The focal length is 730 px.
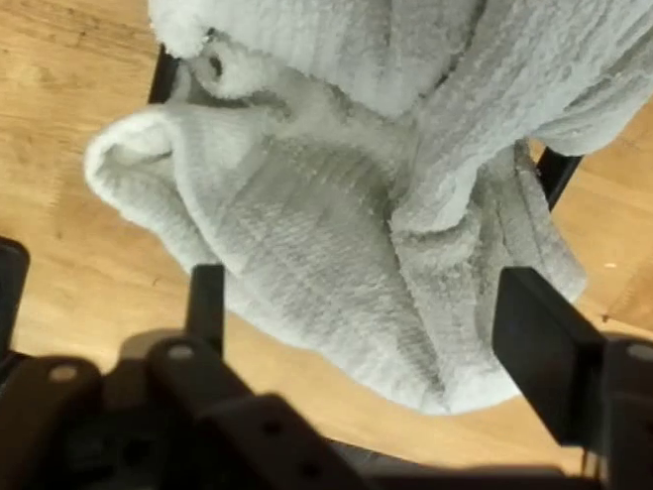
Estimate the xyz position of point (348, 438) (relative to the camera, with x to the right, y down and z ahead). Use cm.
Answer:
(1.3, 12.6, 48.8)

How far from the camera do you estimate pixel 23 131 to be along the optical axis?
0.356 metres

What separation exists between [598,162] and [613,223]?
0.129 ft

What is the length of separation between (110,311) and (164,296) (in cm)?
3.6

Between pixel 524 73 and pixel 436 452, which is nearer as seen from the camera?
pixel 524 73

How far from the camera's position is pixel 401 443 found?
493 millimetres

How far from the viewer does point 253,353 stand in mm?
444

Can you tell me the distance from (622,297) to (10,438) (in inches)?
15.83

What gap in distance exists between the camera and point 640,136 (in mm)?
383

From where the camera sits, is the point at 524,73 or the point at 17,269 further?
the point at 17,269

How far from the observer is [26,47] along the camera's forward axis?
333mm

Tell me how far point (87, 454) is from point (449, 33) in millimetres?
145

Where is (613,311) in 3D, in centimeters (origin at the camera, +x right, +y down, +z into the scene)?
(16.1, 3.7, 44.3)

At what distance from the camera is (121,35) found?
33.4cm

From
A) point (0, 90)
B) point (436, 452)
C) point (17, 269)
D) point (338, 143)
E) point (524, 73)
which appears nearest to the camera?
point (524, 73)

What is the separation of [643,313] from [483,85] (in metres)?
0.293

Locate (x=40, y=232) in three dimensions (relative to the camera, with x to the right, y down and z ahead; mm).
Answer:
(-159, -7, 389)

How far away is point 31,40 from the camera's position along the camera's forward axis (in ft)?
1.088

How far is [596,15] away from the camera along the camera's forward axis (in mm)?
191

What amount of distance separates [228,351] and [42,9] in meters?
0.225

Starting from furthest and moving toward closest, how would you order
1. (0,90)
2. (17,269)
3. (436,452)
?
(436,452) > (17,269) > (0,90)

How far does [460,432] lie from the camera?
490 mm
